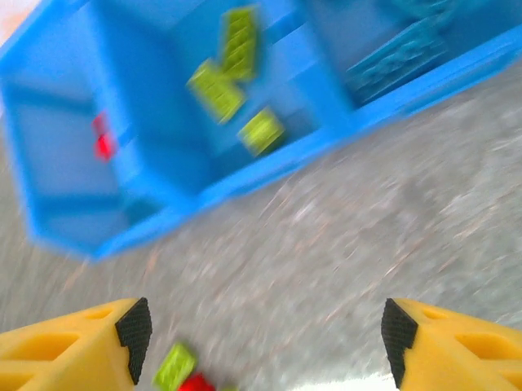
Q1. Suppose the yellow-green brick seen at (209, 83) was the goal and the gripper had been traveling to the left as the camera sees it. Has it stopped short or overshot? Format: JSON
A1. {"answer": "stopped short"}

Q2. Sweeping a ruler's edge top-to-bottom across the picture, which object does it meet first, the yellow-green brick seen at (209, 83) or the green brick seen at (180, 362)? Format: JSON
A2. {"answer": "the yellow-green brick"}

